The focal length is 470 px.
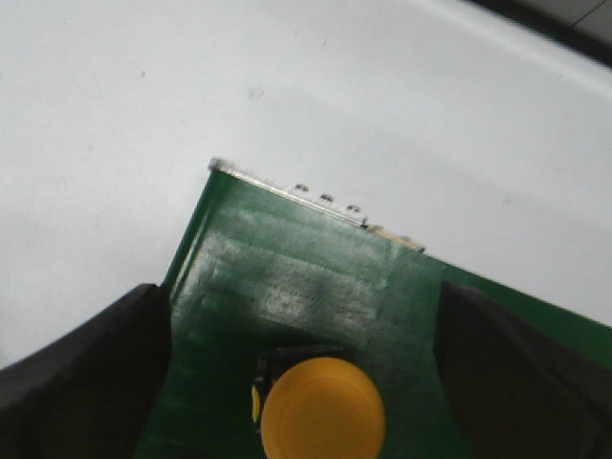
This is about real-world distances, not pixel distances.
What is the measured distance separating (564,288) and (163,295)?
28.1 centimetres

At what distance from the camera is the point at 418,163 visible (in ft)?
1.014

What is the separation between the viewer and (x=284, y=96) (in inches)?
12.01

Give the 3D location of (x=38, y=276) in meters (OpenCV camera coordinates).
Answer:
(-0.154, 0.039, 0.271)

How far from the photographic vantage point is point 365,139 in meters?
0.307

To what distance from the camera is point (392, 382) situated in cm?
21.8

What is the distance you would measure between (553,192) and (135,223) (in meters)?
0.271

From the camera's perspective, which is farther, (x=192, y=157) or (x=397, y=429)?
(x=192, y=157)

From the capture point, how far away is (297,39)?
1.020 ft

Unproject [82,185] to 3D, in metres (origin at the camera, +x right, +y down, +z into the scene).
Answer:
(-0.134, -0.014, 0.282)

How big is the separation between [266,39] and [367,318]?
0.193 meters

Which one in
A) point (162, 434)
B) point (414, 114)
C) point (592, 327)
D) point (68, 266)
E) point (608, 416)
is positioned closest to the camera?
point (608, 416)

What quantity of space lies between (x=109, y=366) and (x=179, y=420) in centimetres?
13.9

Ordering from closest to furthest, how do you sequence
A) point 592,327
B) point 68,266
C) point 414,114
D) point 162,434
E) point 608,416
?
point 608,416
point 162,434
point 592,327
point 68,266
point 414,114

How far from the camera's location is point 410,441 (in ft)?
0.706

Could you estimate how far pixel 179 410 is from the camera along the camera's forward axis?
0.673 ft

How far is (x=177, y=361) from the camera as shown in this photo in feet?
0.681

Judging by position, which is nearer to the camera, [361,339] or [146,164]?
[361,339]

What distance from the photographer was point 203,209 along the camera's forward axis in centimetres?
22.1

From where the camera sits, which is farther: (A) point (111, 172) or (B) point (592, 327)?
(A) point (111, 172)

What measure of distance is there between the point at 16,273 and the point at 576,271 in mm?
344

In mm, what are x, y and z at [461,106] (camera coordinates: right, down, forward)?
(105, -69, 319)

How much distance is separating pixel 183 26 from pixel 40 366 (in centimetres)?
27.2
